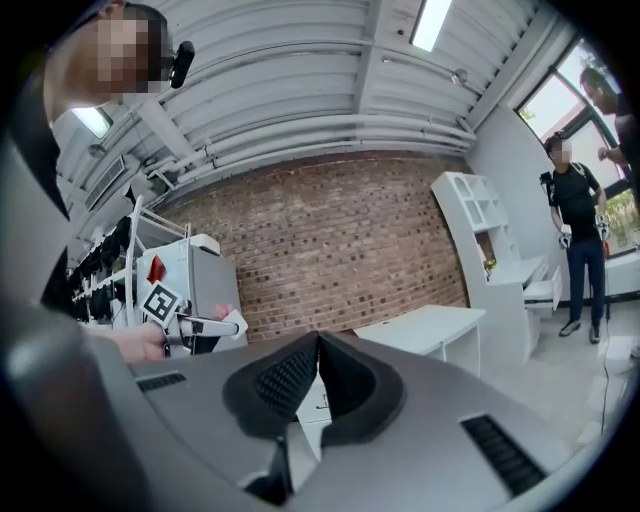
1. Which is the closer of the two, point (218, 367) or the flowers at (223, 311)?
Point (218, 367).
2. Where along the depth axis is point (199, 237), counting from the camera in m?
~0.76 metres.
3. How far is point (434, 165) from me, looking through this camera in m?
~1.57 metres.
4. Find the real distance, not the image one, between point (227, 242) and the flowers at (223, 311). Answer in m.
~1.23 metres.
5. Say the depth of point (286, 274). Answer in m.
~1.22 metres.
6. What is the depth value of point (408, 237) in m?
~1.32 metres.
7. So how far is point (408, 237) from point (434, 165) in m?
~1.27 metres.
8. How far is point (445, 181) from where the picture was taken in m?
~1.18 metres.
